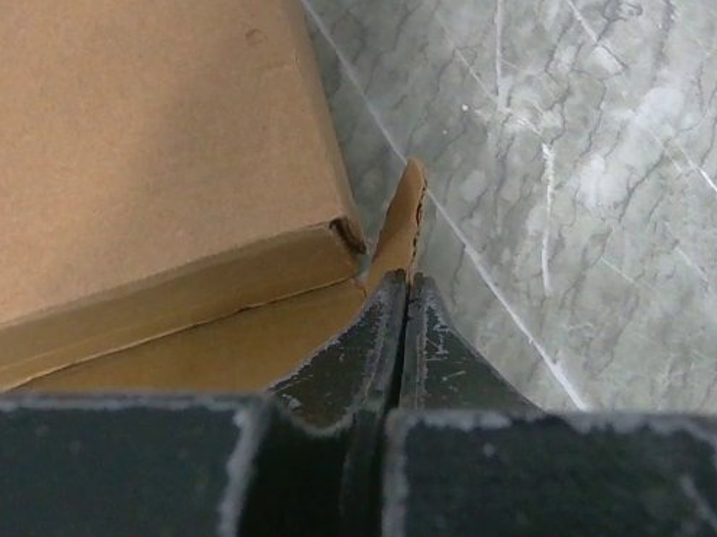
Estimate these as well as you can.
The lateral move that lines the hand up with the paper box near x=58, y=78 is 72 millimetres left.
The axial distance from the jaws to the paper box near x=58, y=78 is 20 millimetres.
